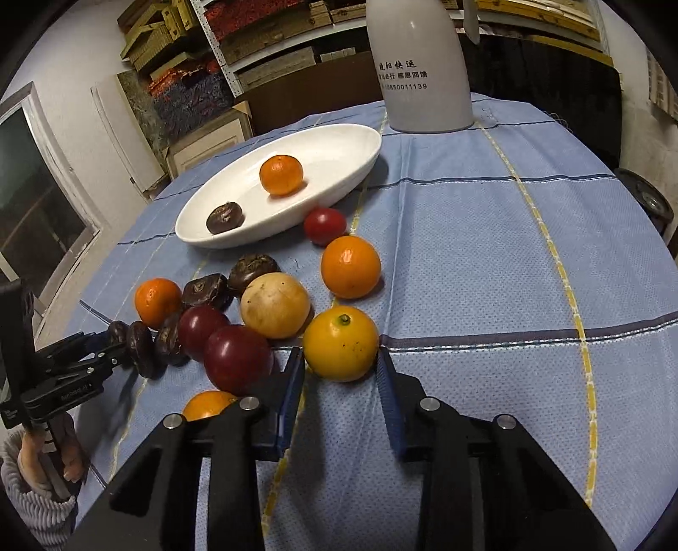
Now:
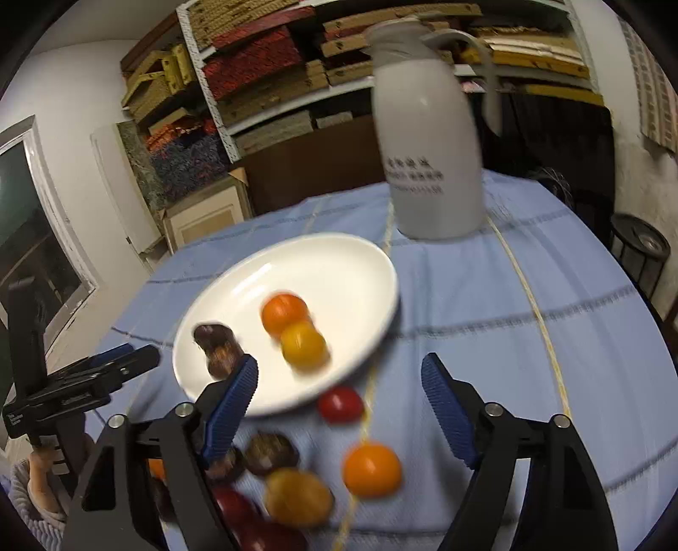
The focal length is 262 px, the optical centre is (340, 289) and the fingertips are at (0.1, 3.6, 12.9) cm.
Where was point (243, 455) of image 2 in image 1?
[227, 280]
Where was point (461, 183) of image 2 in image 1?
[445, 82]
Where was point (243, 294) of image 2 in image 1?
[244, 178]
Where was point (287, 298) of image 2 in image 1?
[283, 156]
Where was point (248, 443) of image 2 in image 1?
[234, 267]
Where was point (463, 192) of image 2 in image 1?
[447, 90]
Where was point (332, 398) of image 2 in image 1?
[317, 217]
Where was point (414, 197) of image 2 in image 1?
[401, 92]
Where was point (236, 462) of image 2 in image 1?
[220, 289]
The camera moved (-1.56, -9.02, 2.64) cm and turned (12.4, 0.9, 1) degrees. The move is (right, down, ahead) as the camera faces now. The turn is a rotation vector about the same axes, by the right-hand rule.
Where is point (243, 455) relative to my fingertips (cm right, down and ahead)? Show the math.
In image 1: (227, 280)
Lens distortion: too large to triangulate
Estimated depth ≈ 15.3 cm
Right of the camera ≈ -7.1 cm
Down from the camera ≈ 12.2 cm
From the fingertips = (right, down, depth) - fingertips = (-7.1, 12.2, 15.3) - (0.1, 3.6, 12.9) = (-7.2, 8.6, 2.4) cm
Would closing now pinch that exact spot? no
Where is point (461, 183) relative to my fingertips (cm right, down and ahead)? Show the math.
In image 1: (445, 82)
Lens distortion: too large to triangulate
Estimated depth ≈ 27.6 cm
Right of the camera ≈ 14.7 cm
Down from the camera ≈ -12.9 cm
From the fingertips = (right, down, depth) - fingertips = (14.7, -12.9, 27.6) - (0.1, 3.6, 12.9) = (14.6, -16.5, 14.7) cm
Would closing now pinch that exact spot? no
